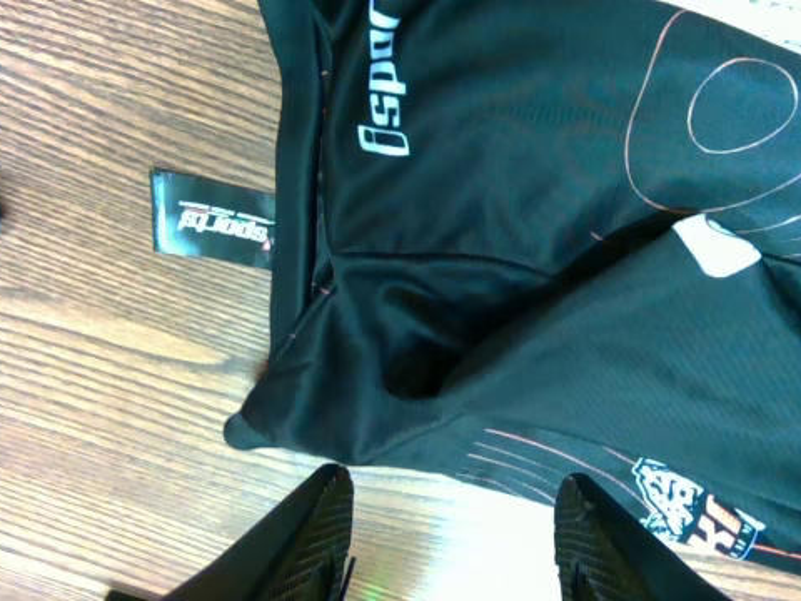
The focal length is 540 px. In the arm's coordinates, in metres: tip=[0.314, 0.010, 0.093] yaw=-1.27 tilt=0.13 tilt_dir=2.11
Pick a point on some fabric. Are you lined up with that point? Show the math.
Fabric: pixel (528, 339)
Going straight down, the gripper lands at: (492, 272)
Gap right in the picture ≈ 0.013 m
Gap up in the picture ≈ -0.019 m
Picture right, in the arm's axes = (cos(yaw), sin(yaw)) = (cos(-1.27), sin(-1.27)) = (0.296, -0.955)
Picture up, in the arm's axes = (-sin(yaw), cos(yaw)) = (0.955, 0.296)
Move = gap right × picture right + gap up × picture up = 0.013 × (0.296, -0.955) + (-0.019) × (0.955, 0.296) = (-0.014, -0.018) m
Goal = tip + move = (0.314, 0.010) + (-0.014, -0.018) = (0.300, -0.008) m
Distance to move = √((-0.014)² + (-0.018)²) = 0.023 m
Lined up (within 0.02 m)? 0.023 ≥ 0.02, so no
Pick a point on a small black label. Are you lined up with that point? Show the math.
Small black label: pixel (212, 216)
Going straight down, the gripper lands at: (492, 272)
Gap right in the picture ≈ -0.099 m
Gap up in the picture ≈ 0.011 m
Picture right, in the arm's axes = (cos(yaw), sin(yaw)) = (cos(-1.27), sin(-1.27)) = (0.296, -0.955)
Picture up, in the arm's axes = (-sin(yaw), cos(yaw)) = (0.955, 0.296)
Move = gap right × picture right + gap up × picture up = -0.099 × (0.296, -0.955) + 0.011 × (0.955, 0.296) = (-0.019, 0.098) m
Goal = tip + move = (0.314, 0.010) + (-0.019, 0.098) = (0.295, 0.108) m
Distance to move = √((-0.019)² + 0.098²) = 0.100 m
Lined up (within 0.02 m)? 0.100 ≥ 0.02, so no
